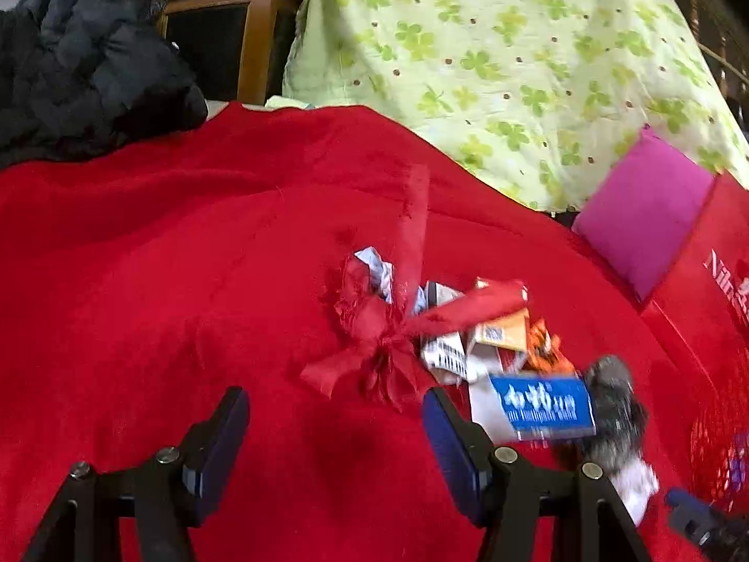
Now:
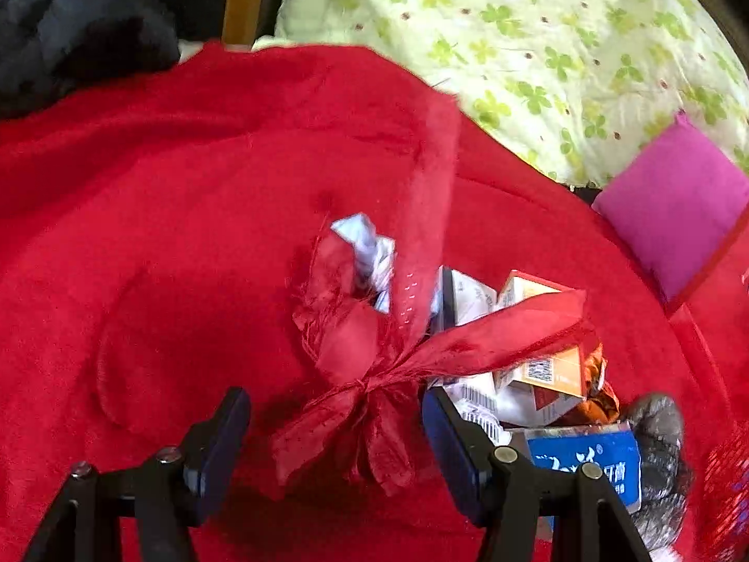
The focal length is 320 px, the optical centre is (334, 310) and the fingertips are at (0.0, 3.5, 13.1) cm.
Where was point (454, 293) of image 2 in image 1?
[436, 295]
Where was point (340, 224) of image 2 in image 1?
[359, 253]
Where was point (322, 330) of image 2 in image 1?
[353, 313]
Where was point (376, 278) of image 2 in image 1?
[383, 287]
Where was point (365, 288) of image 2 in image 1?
[376, 292]
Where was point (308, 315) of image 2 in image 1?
[343, 305]
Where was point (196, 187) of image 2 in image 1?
[248, 228]
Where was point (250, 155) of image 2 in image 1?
[283, 204]
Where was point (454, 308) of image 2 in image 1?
[436, 304]
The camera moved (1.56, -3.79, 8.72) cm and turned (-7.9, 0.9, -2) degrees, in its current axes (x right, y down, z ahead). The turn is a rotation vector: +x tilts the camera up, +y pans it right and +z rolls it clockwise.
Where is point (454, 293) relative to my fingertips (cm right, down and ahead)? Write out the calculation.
Match in image 1: (436, 295)
Lens distortion: small
Corrected for the turn = (436, 295) rotated by (7.9, -0.9, 2) degrees = (433, 254)
Disparity in y = 254 − 293 = -39 px
Pixels from centre = 254 − 310 = -56 px
Depth = (focal length × move down − pixels from centre × move ahead) / disparity = (320 × (-3.79) − (-56) × 8.72) / (-39) = (-1212.8 − (-488.32)) / (-39) = -724.48 / (-39) = 18.6 cm
Right of the camera ≈ 7.3 cm
Down from the camera ≈ -1.0 cm
Offset = (right, down, depth) − fingertips = (7.3, -1.0, 18.6) − (0.0, 3.5, 13.1) = (7.3, -4.5, 5.5) cm
Between the fingers? no
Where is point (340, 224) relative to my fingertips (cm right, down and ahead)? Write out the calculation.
Match in image 1: (359, 253)
Lens distortion: too large to triangulate
Depth ≈ 17.2 cm
Right of the camera ≈ 0.4 cm
Down from the camera ≈ -4.8 cm
Offset = (right, down, depth) − fingertips = (0.4, -4.8, 17.2) − (0.0, 3.5, 13.1) = (0.4, -8.3, 4.1) cm
Between the fingers? no
